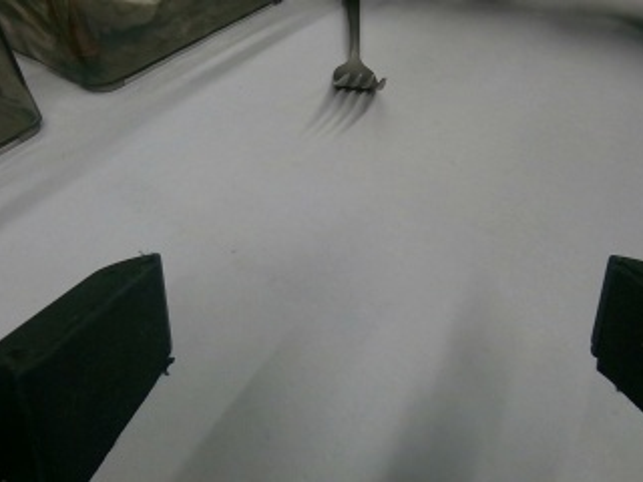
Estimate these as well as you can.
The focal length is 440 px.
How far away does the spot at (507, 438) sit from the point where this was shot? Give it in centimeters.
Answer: 12.1 cm
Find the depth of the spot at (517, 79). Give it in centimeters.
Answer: 25.2 cm
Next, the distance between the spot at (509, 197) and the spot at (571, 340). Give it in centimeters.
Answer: 6.7 cm
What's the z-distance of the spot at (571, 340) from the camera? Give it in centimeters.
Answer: 14.3 cm
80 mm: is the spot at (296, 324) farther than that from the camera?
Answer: yes
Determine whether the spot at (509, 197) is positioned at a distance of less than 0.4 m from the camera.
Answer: yes
